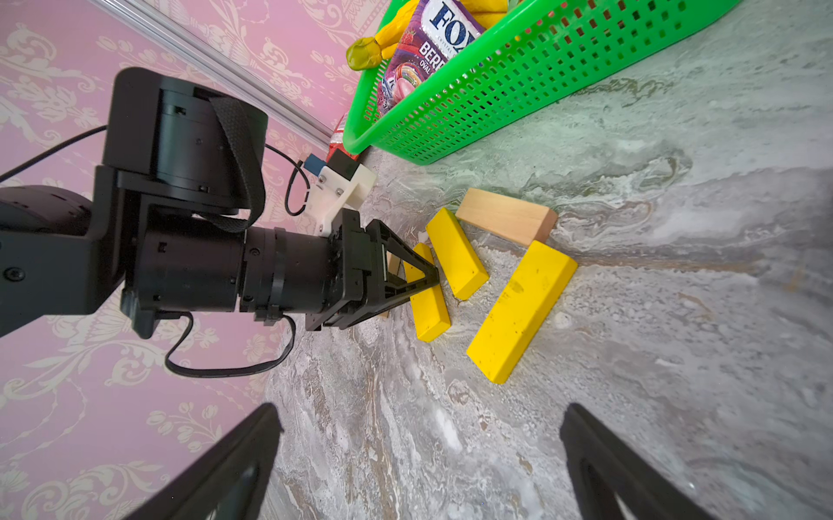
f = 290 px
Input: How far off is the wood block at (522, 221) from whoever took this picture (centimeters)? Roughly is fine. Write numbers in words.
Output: twenty-two centimetres
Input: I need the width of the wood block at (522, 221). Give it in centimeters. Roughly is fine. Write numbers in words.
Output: three centimetres
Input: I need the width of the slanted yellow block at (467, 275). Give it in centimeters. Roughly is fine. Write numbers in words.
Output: three centimetres
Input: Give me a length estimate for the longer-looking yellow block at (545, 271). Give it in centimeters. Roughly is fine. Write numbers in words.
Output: nine centimetres
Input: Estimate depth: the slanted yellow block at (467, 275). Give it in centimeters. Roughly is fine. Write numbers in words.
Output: twenty-four centimetres
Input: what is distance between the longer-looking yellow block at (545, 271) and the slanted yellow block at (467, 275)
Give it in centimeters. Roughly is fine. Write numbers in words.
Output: seven centimetres
